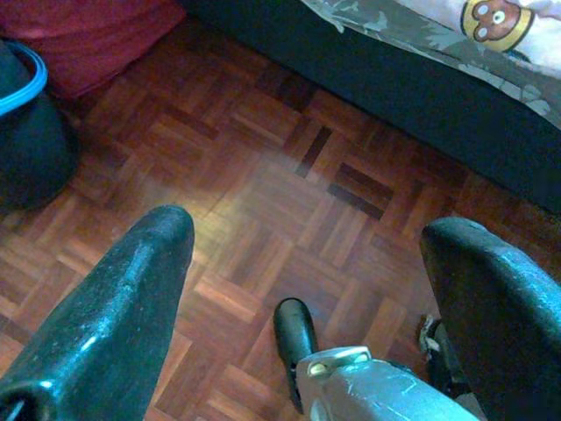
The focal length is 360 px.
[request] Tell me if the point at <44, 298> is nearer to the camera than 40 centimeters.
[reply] nope
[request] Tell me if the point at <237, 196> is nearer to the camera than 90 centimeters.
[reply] yep
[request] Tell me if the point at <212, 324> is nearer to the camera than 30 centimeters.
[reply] nope
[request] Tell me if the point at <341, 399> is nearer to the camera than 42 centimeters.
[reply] yep
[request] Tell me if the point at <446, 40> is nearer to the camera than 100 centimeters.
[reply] yep
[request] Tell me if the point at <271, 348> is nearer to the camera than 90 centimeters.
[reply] yep
